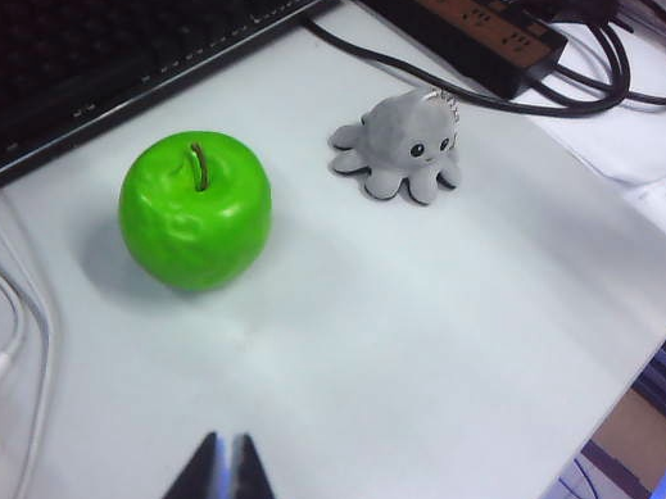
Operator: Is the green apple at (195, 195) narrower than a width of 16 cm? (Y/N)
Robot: Y.
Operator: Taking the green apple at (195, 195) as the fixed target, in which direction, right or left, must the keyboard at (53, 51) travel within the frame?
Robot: Right.
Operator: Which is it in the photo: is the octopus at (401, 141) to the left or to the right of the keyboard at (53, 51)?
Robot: Right.
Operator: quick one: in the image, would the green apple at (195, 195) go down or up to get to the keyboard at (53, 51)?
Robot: Up.
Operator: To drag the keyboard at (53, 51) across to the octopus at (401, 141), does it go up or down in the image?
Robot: Down.
